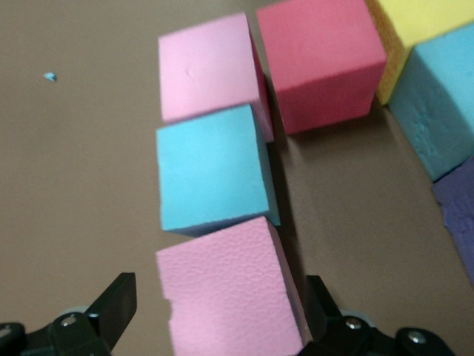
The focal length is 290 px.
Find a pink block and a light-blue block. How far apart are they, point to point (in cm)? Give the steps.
Pink block: pixel (324, 48), depth ~ 15.6 cm
Light-blue block: pixel (432, 101), depth ~ 14.9 cm
Difference in the image plane ~ 6.2 cm
Depth difference = 15.6 - 14.9 = 0.7 cm
Total distance = sqrt(difference in the image plane**2 + depth difference**2) = sqrt(6.2**2 + 0.7**2) = 6.2 cm
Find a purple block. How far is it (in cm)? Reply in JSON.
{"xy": [453, 190], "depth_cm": 15.5}
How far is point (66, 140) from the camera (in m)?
0.26
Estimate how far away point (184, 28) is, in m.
0.26
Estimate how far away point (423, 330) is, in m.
0.10
